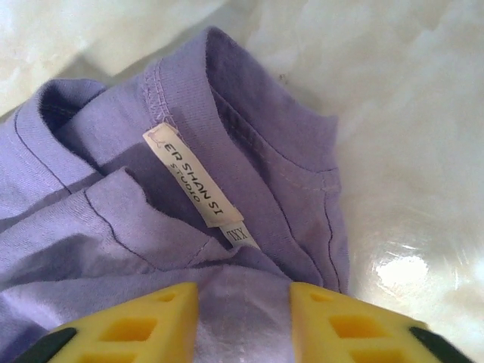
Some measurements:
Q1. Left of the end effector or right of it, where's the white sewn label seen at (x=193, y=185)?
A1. left

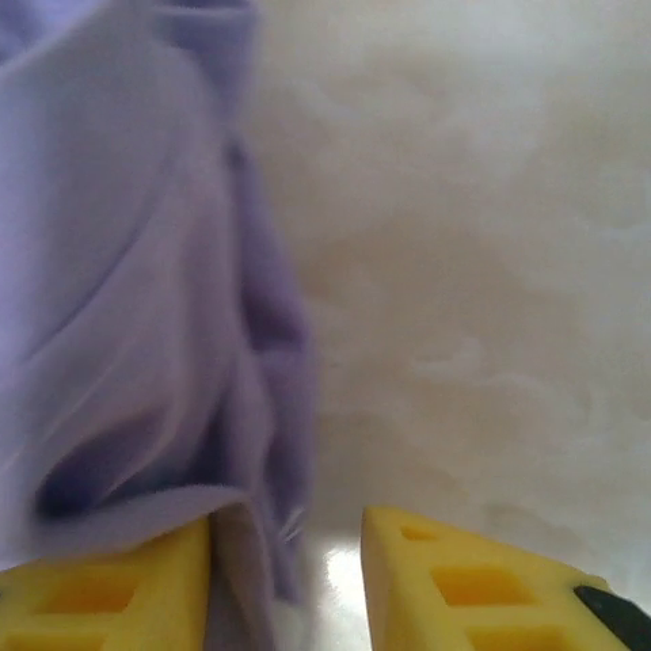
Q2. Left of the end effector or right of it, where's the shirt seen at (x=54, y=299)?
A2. left

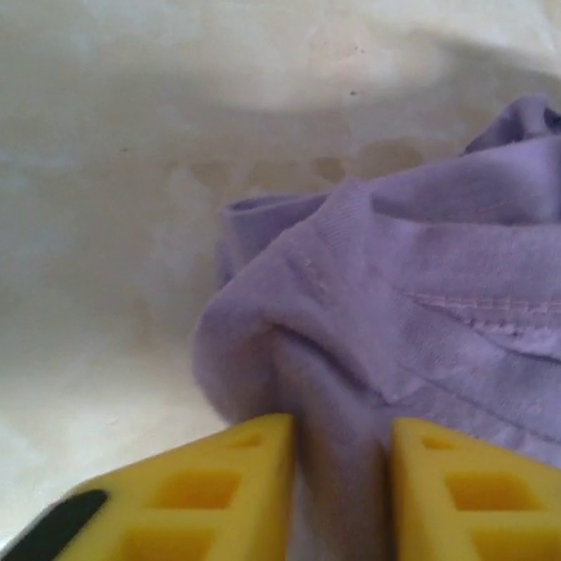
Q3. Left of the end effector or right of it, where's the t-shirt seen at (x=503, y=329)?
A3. right

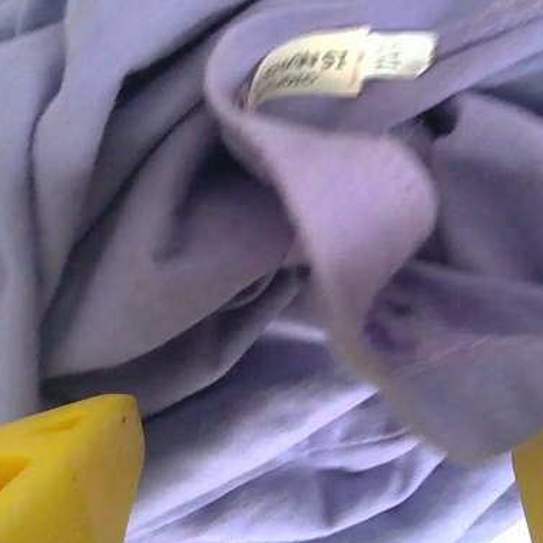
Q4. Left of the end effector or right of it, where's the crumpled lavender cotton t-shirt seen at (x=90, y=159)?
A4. left

